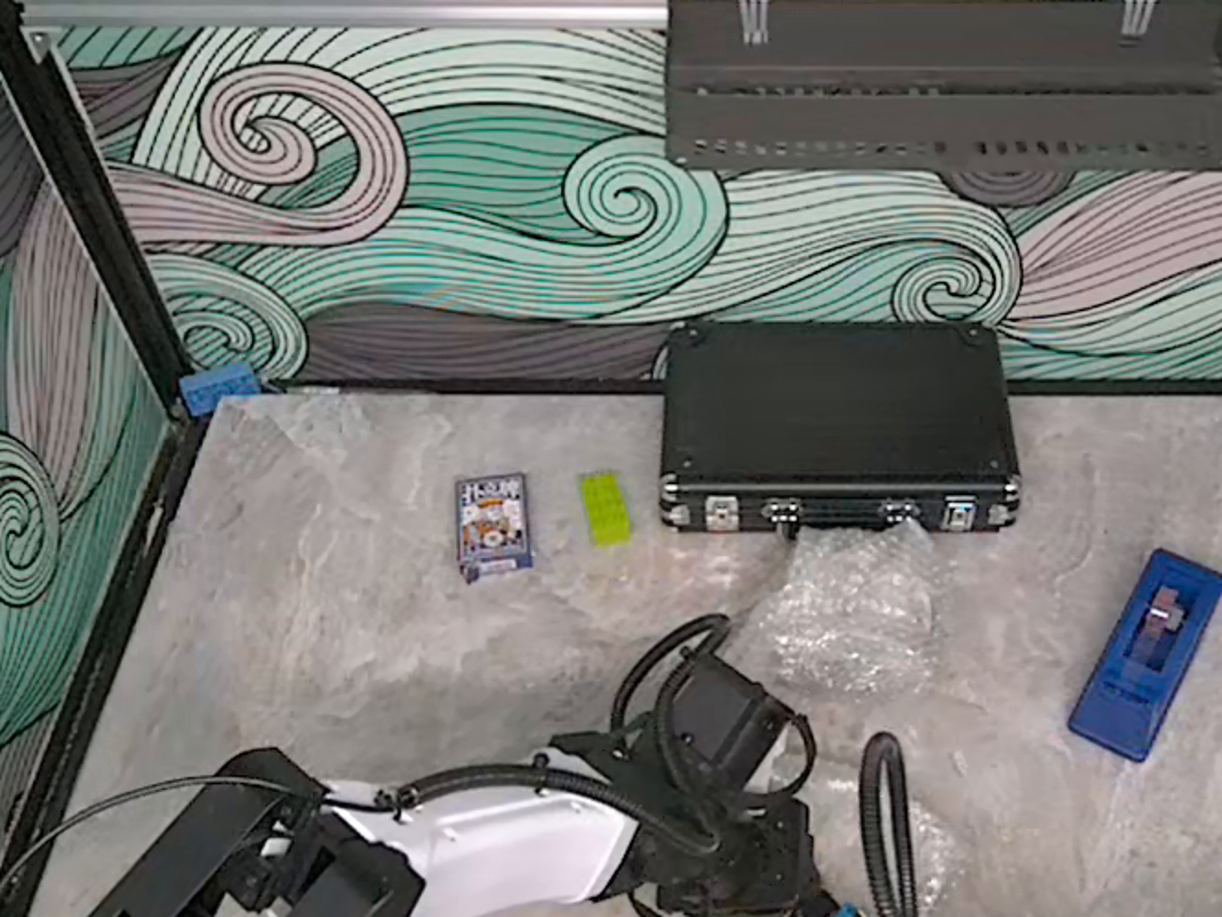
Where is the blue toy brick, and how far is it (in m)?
(203, 391), 1.246 m
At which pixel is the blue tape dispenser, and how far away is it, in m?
(1162, 628), 0.998 m
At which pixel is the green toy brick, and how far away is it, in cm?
(608, 505), 113.9 cm
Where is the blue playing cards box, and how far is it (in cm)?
(492, 514), 112.0 cm
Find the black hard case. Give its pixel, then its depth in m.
(794, 426), 1.146 m
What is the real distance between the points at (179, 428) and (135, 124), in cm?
30.5
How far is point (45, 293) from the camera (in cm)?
106.4
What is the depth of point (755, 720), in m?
0.758
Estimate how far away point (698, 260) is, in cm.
118.2
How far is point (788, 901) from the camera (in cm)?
80.5
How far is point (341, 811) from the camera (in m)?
0.518
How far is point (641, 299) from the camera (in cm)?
121.0
